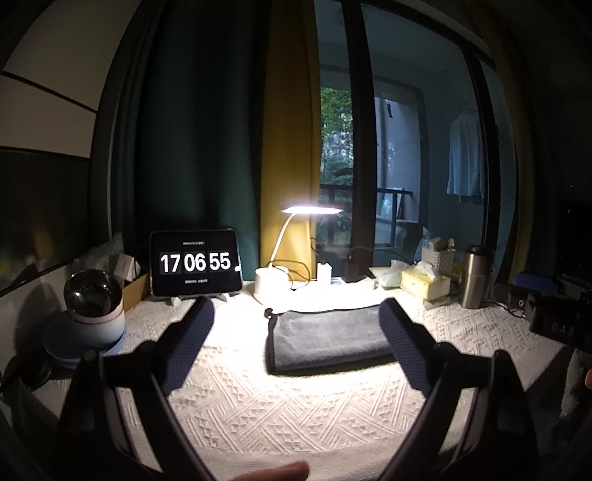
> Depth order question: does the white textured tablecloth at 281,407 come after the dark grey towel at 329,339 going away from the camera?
No
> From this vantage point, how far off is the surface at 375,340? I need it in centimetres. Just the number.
36.7
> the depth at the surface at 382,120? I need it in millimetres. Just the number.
2673
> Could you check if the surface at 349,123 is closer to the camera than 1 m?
Yes
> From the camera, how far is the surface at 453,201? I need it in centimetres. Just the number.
183.2
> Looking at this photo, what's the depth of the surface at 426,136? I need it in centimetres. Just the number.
203.4
